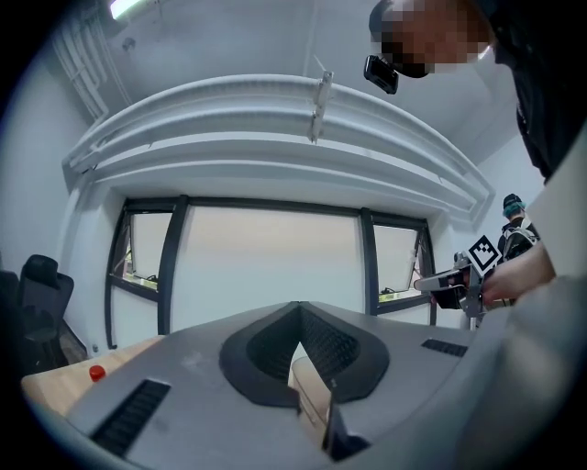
<question>How far does the camera sit from the point at (369, 126)?
a: 28.8 centimetres
b: 99.5 centimetres
c: 65.8 centimetres
d: 43.5 centimetres</question>
<answer>c: 65.8 centimetres</answer>
<question>Compute the norm of the vector from the point at (350, 271) to the point at (385, 289).
a: 26.2 centimetres
b: 12.5 centimetres
c: 55.0 centimetres
d: 6.0 centimetres</question>
<answer>c: 55.0 centimetres</answer>
<question>Which has the lower depth value, the point at (350, 271) or the point at (401, 252)?
a: the point at (350, 271)
b: the point at (401, 252)</question>
<answer>a: the point at (350, 271)</answer>
<question>How far does the point at (253, 229) sit from the point at (369, 126)?
a: 107.7 centimetres
b: 227.9 centimetres
c: 50.9 centimetres</question>
<answer>a: 107.7 centimetres</answer>
<question>What's the z-distance of the point at (253, 229) from the camera?
a: 152.9 centimetres
b: 106.6 centimetres</question>
<answer>b: 106.6 centimetres</answer>
<question>Which has the larger distance to the camera, the point at (215, 269) or the point at (385, 289)?
a: the point at (385, 289)
b: the point at (215, 269)</question>
<answer>a: the point at (385, 289)</answer>
<question>What's the length of the vector from the point at (401, 252) to the point at (292, 239)?
a: 121.3 centimetres
b: 63.6 centimetres</question>
<answer>a: 121.3 centimetres</answer>
